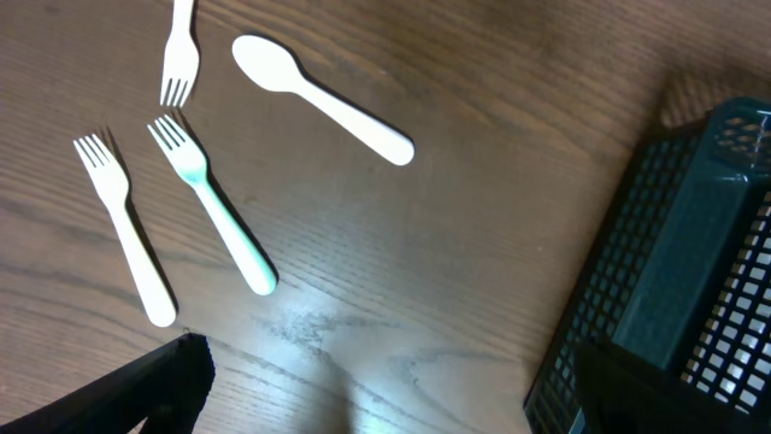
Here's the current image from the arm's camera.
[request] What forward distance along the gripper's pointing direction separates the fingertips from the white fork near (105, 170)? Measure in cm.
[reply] Approx. 22.5 cm.
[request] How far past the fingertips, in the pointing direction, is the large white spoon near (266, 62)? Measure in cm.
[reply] Around 25.6 cm forward.
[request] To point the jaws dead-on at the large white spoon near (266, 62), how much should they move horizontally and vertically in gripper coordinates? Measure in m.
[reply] Shift 0.094 m left and 0.047 m up.
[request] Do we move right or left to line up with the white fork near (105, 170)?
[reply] Left, I think.
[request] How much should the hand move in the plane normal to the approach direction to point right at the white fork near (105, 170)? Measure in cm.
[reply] It's 22.7 cm left and 3.1 cm down in the gripper's frame.
